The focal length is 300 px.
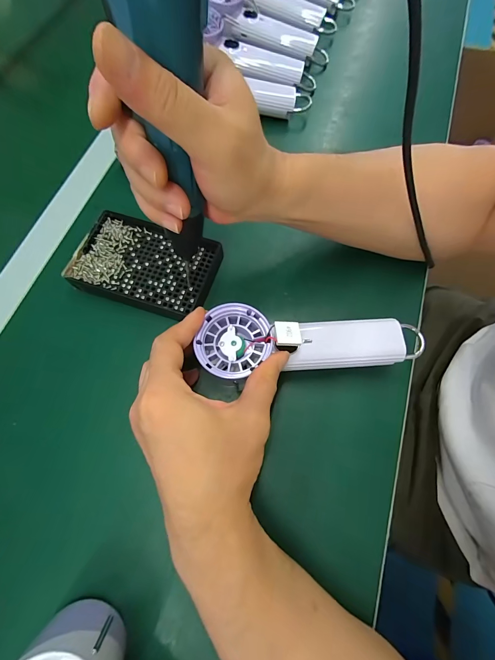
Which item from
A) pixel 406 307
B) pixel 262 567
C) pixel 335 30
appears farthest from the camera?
pixel 335 30

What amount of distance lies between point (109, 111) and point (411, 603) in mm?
1209

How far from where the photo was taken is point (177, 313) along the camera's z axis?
298 mm

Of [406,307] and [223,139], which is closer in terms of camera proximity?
[223,139]

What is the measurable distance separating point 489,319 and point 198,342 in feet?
1.384

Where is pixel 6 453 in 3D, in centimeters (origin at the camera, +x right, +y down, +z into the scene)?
(-22.5, 11.5, 28.0)

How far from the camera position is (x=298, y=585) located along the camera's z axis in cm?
18.3

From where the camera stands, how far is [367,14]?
50.0 centimetres

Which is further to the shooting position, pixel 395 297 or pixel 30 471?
pixel 395 297

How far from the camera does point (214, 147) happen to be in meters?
0.155

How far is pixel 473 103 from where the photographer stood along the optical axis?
113.4 centimetres

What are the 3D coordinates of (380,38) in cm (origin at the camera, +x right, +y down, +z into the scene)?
(21.4, -47.0, 48.4)

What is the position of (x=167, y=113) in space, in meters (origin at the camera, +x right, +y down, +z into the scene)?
(-0.037, -0.099, 0.137)

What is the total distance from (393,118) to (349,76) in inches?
4.17

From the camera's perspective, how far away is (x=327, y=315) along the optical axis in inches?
14.45

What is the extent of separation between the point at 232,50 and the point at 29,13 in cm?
107.6

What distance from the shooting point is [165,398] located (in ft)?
0.599

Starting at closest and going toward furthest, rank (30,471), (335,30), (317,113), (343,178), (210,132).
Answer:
(210,132) → (343,178) → (30,471) → (317,113) → (335,30)

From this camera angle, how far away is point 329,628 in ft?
0.575

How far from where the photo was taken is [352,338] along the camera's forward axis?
25.7 centimetres

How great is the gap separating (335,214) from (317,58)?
14.33 inches

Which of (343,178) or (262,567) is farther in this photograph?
(343,178)

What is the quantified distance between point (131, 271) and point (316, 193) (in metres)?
0.195
